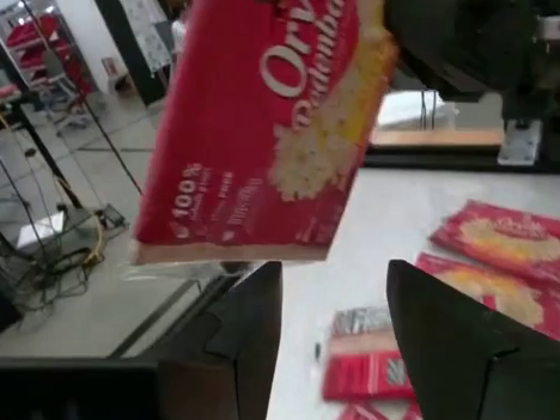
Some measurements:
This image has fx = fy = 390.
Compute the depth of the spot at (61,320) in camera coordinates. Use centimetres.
217.5 centimetres
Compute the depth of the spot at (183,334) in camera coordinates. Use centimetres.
6.7 centimetres
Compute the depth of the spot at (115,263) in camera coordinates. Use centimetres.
254.7 centimetres
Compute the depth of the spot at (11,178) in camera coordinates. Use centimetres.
353.9 centimetres
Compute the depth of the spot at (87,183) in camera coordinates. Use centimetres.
383.3 centimetres
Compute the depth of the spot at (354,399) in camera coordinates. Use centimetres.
33.3 centimetres
